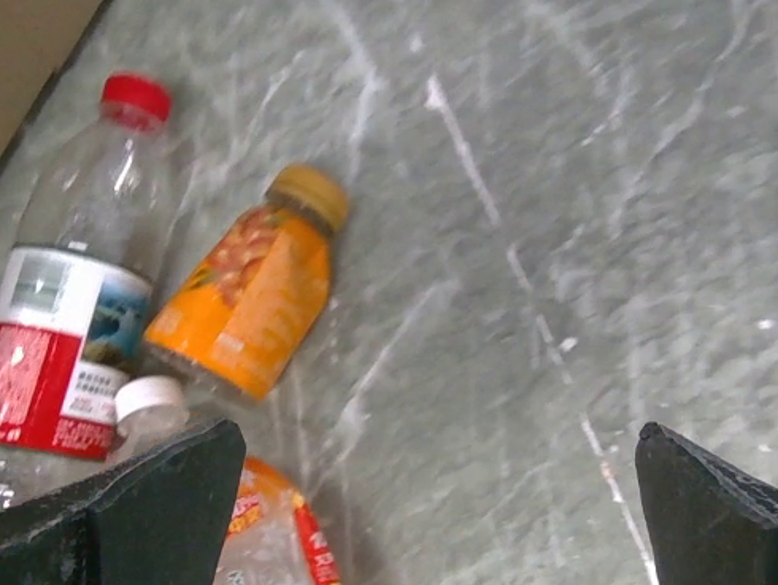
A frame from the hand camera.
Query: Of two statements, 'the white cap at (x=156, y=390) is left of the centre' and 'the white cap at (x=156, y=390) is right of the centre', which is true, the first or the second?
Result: the first
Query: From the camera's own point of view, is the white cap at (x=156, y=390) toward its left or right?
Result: left
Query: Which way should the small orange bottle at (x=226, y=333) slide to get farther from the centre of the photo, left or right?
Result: left
